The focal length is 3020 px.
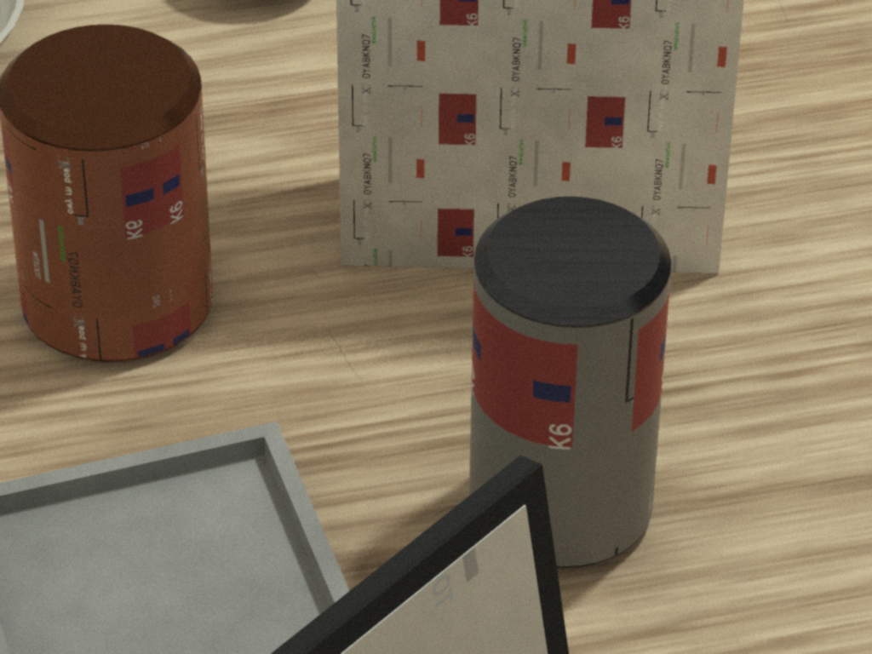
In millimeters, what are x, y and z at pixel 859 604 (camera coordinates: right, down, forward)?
(148, 97, 1056)

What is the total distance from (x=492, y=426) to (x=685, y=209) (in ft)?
0.565

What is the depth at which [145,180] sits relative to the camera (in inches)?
42.85

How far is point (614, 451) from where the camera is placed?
1.030 metres

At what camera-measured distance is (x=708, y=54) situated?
1116 millimetres

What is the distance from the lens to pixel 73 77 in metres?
1.098

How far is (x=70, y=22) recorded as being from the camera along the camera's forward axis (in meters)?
1.310

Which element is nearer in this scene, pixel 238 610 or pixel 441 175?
pixel 238 610

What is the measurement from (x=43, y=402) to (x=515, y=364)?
21.3 cm

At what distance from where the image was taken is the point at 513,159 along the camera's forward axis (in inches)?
45.34

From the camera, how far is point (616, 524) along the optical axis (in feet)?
3.461

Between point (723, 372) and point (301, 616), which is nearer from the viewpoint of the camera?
point (301, 616)

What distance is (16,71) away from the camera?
110.1 cm

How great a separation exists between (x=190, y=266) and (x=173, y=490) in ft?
0.299

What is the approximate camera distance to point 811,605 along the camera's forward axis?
1055 mm

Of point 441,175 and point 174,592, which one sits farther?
point 441,175

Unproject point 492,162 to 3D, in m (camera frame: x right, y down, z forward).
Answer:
(0.022, -0.063, 1.153)

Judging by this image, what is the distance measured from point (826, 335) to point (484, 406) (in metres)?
0.187

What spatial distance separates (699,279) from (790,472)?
11.1 cm

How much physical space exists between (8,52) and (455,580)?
1.806 feet

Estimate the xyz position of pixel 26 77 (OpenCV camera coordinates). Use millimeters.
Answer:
(-149, -91, 1098)
